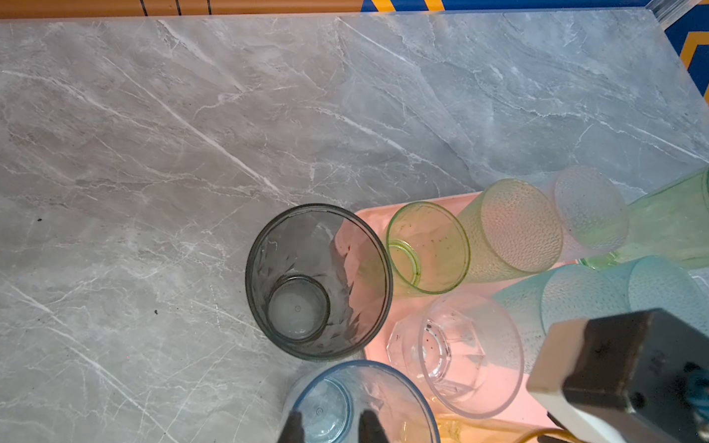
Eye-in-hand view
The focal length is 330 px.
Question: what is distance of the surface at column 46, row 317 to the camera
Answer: 25.3 cm

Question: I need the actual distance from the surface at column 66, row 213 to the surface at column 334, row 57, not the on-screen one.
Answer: 32.3 cm

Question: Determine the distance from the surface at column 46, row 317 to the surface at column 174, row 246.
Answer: 10.9 cm

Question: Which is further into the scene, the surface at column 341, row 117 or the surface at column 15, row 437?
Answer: The surface at column 341, row 117

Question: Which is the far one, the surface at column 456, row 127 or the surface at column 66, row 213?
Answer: The surface at column 456, row 127

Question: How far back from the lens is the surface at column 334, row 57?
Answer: 42.1 cm

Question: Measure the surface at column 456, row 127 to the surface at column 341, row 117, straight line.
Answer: 14.9 cm

